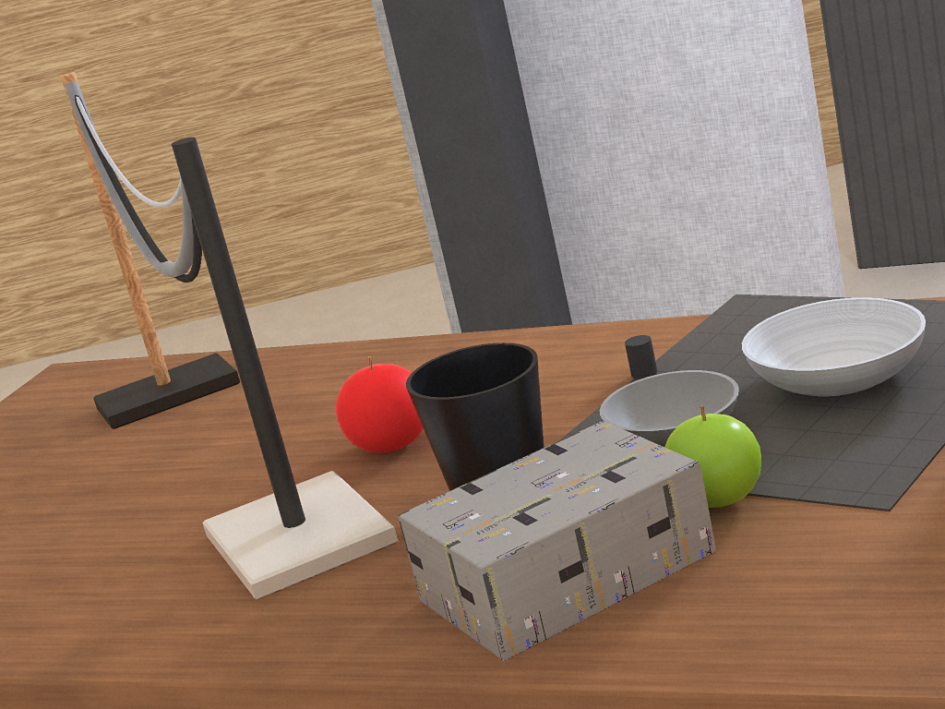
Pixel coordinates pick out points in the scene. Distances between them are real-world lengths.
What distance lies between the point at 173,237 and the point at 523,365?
362.9cm

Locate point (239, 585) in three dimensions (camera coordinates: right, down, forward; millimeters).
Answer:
(-156, 155, 1098)

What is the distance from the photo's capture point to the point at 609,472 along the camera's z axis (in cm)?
99.1

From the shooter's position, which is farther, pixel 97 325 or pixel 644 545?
pixel 97 325

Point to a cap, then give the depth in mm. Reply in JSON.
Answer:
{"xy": [640, 356], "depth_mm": 1262}

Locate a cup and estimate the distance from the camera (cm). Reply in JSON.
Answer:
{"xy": [483, 417], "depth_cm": 106.4}

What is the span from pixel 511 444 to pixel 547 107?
6.910 ft

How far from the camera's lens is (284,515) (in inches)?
44.33

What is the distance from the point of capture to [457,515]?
38.65 inches

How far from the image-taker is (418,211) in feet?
15.320

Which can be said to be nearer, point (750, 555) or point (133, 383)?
point (750, 555)

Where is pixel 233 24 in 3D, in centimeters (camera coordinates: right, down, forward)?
(-64.7, -89.5, 444.2)

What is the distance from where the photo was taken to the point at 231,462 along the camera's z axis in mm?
1301

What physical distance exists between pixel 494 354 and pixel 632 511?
0.213 m

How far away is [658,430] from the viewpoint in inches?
43.73

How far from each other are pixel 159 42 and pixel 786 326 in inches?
137.18

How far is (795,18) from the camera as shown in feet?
9.532

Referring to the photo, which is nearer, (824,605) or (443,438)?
(824,605)

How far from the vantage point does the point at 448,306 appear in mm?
3372
